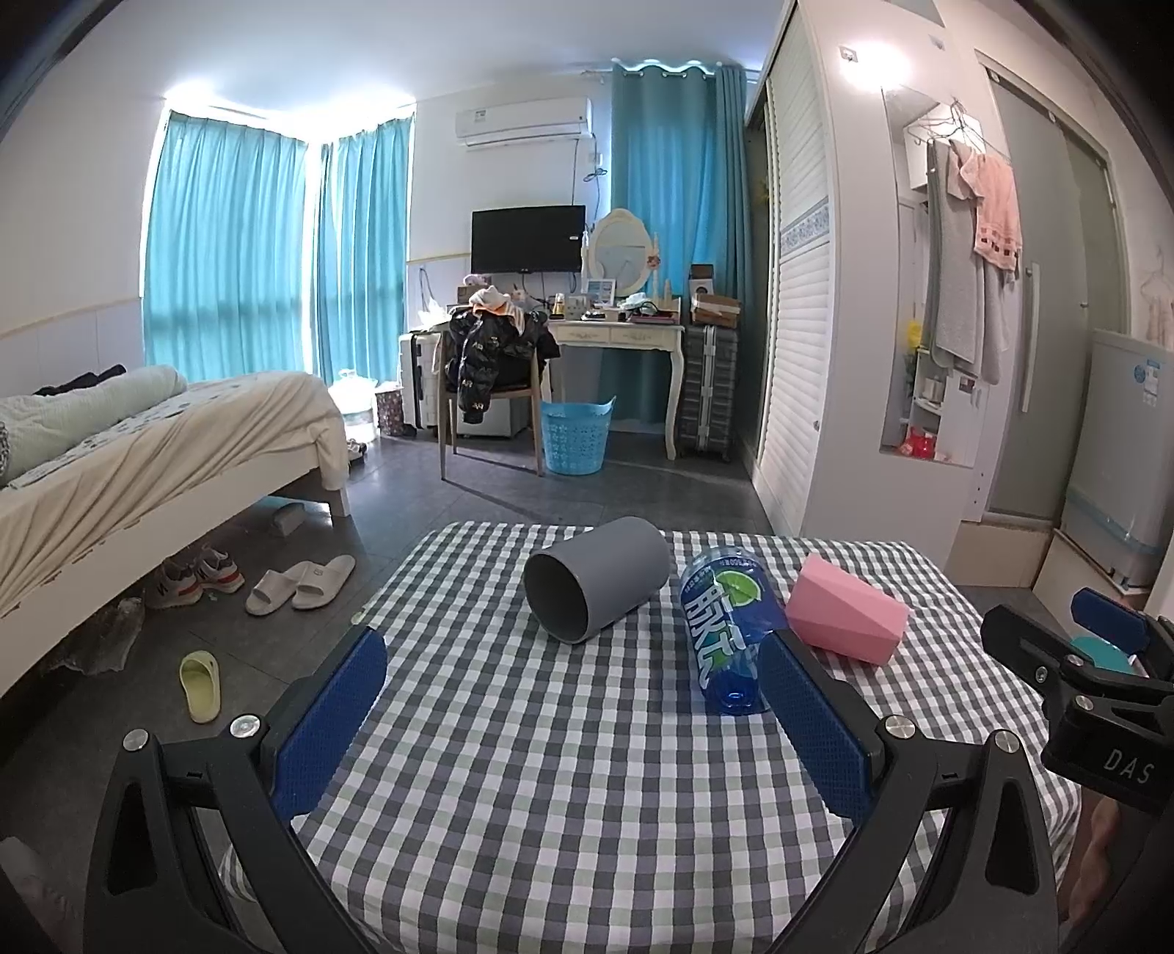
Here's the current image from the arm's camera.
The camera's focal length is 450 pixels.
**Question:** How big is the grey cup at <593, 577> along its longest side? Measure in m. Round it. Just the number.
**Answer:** 0.12

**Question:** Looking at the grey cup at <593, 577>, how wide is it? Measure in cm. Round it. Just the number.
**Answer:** 7

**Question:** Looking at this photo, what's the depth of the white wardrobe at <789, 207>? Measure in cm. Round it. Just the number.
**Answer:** 135

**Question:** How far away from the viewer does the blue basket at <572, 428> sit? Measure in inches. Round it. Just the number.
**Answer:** 80

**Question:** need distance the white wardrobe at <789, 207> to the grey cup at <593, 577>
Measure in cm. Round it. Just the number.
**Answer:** 182

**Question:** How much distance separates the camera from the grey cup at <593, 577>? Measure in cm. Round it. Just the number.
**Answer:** 30

